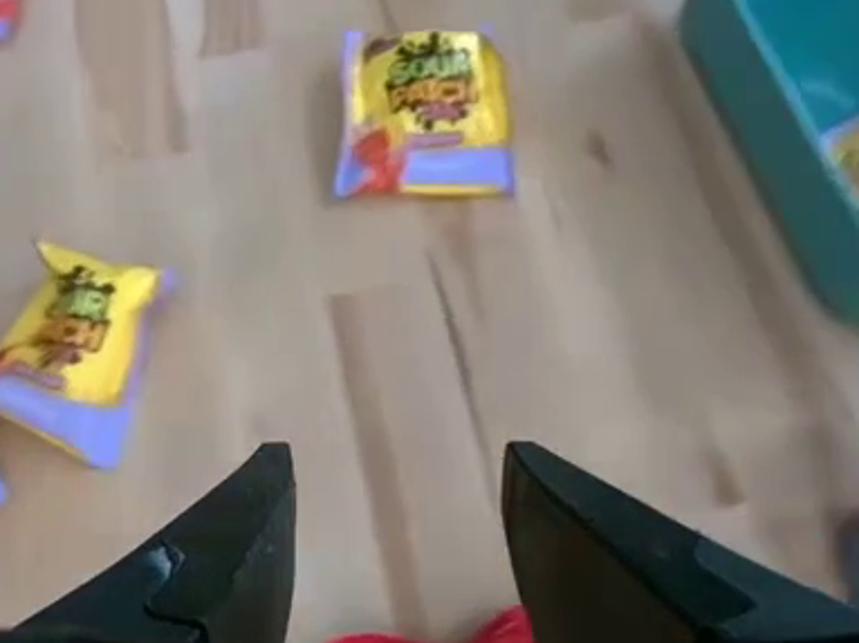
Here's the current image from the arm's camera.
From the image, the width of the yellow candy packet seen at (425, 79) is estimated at 67 millimetres.
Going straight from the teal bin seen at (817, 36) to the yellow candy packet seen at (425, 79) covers 181 millimetres.
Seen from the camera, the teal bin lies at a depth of 321 millimetres.
